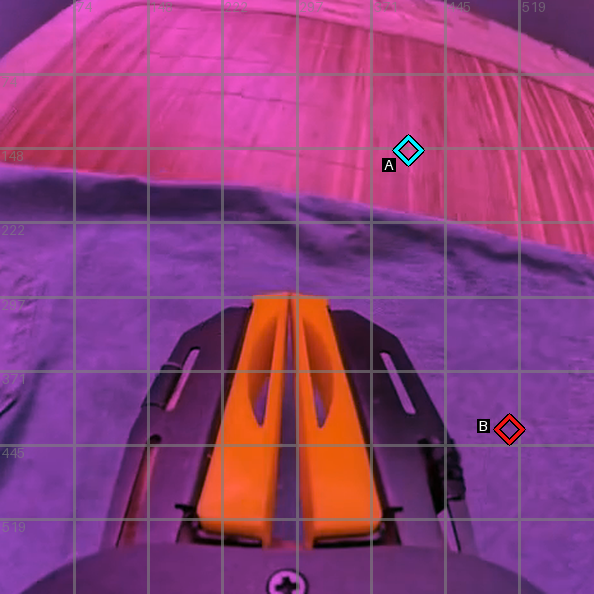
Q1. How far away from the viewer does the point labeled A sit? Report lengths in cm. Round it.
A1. ~29 cm

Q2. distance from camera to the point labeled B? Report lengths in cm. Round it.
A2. ~19 cm

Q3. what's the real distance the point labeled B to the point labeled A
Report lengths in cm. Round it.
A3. ~24 cm

